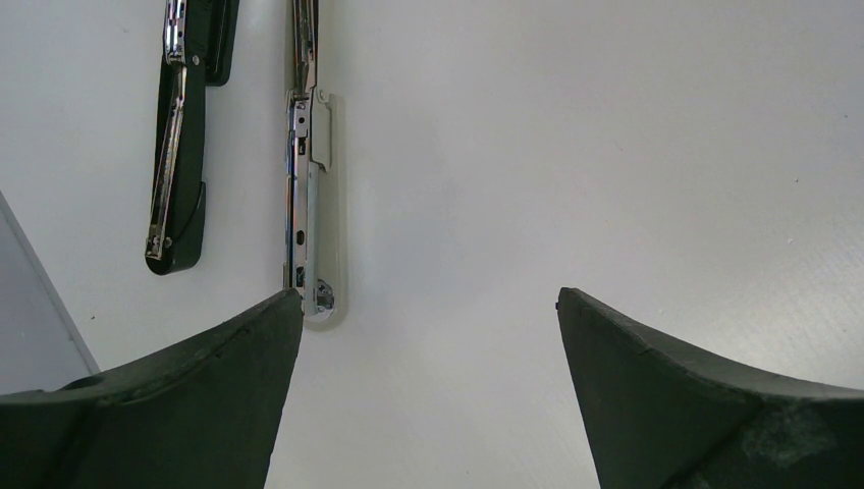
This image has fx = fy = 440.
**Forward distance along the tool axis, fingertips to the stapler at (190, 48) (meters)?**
0.197 m ahead.

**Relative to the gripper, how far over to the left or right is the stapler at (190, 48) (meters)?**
For the stapler at (190, 48): 0.155 m to the left.

